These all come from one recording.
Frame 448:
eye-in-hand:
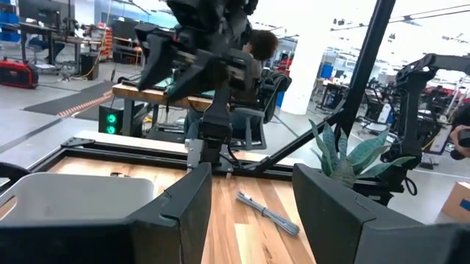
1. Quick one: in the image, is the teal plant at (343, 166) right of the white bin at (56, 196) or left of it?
right
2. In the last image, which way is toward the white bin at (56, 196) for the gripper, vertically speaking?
down
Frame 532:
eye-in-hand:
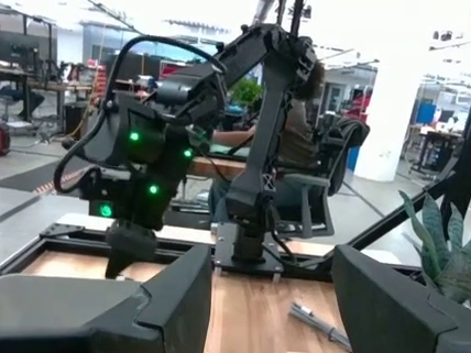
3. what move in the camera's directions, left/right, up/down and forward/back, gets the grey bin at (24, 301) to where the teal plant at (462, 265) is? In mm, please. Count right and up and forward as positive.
[525, 36, 35]
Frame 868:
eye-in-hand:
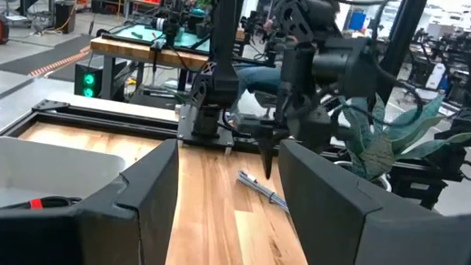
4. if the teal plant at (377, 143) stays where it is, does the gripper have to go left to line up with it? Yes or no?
no
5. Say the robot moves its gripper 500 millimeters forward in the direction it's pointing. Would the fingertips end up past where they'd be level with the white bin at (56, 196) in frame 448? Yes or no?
yes
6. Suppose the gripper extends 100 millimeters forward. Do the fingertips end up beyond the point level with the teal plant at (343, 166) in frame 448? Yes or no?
no
